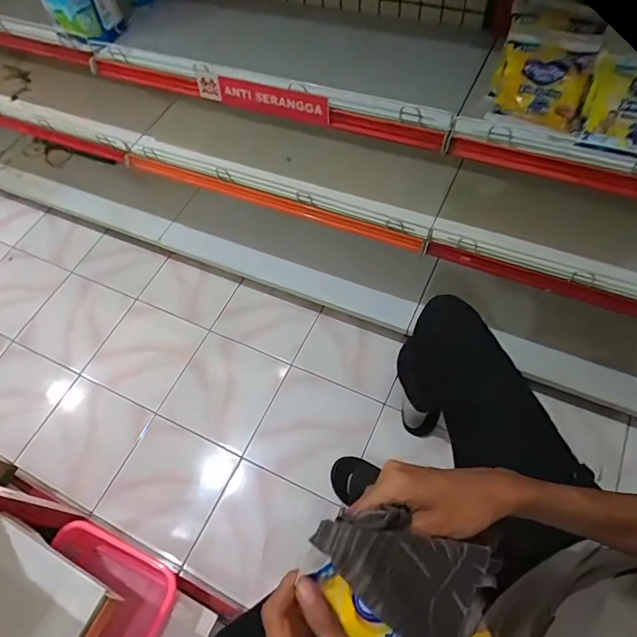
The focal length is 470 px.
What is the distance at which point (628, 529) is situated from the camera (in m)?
0.433

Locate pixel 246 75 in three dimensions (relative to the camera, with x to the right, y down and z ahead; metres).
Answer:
(-0.148, -0.496, 0.964)

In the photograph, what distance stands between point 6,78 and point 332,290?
4.283 ft

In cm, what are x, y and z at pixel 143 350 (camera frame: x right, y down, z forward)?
(-54.6, 9.9, 147.2)

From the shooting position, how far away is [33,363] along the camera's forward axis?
1.462 meters

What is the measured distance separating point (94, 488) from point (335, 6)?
53.00 inches

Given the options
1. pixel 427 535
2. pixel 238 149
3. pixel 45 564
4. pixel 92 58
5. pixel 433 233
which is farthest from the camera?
pixel 238 149

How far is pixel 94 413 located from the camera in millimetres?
1304

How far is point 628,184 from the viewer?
74.5 centimetres

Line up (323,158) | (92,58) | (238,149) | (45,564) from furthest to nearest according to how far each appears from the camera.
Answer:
(238,149) > (323,158) > (92,58) > (45,564)

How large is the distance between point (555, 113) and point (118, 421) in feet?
4.123

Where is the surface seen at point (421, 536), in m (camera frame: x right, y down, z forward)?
(0.086, 0.181, 0.392)

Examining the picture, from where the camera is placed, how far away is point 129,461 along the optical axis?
48.89 inches

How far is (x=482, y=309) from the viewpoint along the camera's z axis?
1.226 m

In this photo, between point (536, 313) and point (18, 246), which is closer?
point (536, 313)

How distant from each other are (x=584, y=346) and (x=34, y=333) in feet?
5.278

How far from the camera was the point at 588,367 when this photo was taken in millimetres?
1173

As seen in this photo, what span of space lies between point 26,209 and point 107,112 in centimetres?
48.0

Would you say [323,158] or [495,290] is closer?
[495,290]

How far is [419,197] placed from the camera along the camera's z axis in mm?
1267

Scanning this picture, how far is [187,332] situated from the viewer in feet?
4.803

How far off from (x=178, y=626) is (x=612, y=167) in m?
1.170

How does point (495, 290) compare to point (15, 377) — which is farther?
point (15, 377)
